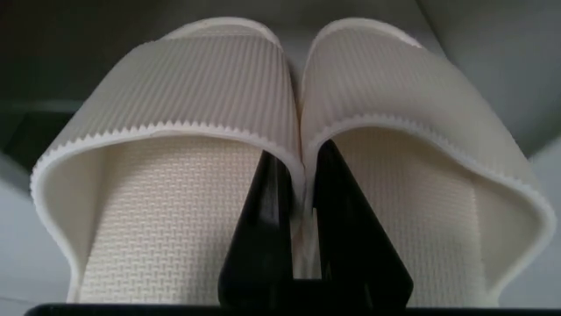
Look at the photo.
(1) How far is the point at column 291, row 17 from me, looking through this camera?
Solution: 30 centimeters
